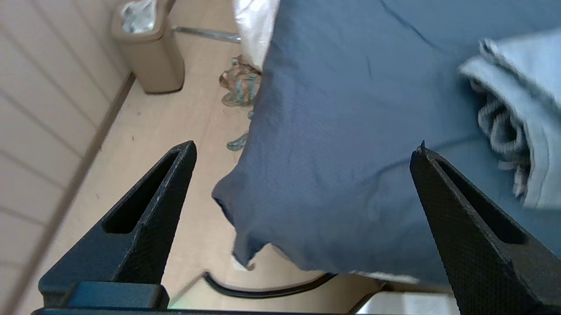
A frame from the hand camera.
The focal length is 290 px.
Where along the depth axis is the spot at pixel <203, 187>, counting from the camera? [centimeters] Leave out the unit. 119.2
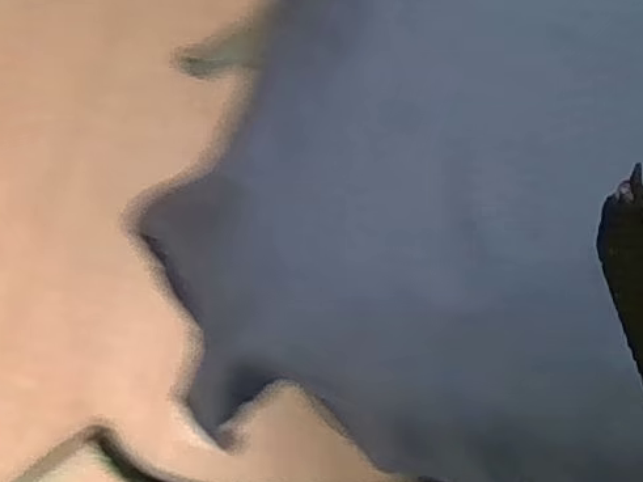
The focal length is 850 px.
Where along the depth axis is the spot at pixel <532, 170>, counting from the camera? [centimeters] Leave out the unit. 41.0
